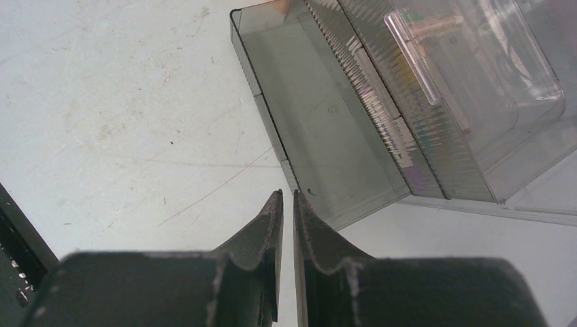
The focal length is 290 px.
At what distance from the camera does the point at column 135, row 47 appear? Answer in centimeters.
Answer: 31.6
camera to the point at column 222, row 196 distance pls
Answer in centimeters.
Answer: 32.4
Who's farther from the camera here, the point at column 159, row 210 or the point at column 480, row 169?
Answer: point at column 159, row 210
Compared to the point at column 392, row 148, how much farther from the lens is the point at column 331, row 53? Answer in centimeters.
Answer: 6.0
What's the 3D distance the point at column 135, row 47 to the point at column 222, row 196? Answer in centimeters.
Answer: 18.7
